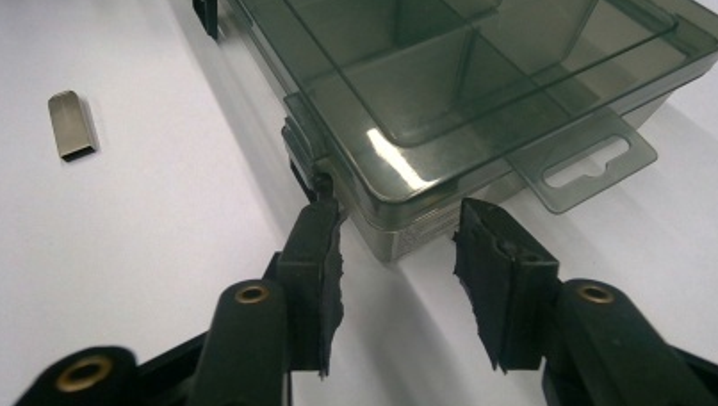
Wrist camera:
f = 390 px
<question>What's the camera's distance to the spot at pixel column 410, row 175 (millimetres)?</question>
<answer>about 98 millimetres</answer>
<question>Which lies at a shorter distance from the camera: the spot at pixel column 448, row 342 or the spot at pixel column 228, row 134?</question>
<answer>the spot at pixel column 448, row 342</answer>
<question>In the actual world, the spot at pixel column 667, row 70 is how far from the spot at pixel column 699, row 243 (millimetres)?</question>
<answer>about 64 millimetres</answer>
<question>What is the distance between the camera and the spot at pixel column 232, row 376 (millimetres)?</question>
<answer>about 52 millimetres</answer>
<question>Report the depth value at the spot at pixel column 699, row 243. I need it in millimetres.</question>
<answer>about 136 millimetres</answer>
<question>I need to know which of the spot at pixel column 667, row 70 and the spot at pixel column 535, row 316 is farther from the camera.</question>
<answer>the spot at pixel column 667, row 70</answer>
<question>What is the direct line distance between the spot at pixel column 232, row 376 and the spot at pixel column 228, row 134 (millimetres)?</question>
<answer>about 127 millimetres</answer>
<question>dist the spot at pixel column 410, row 175 to the spot at pixel column 535, row 316 (millimetres)?</question>
<answer>about 44 millimetres</answer>
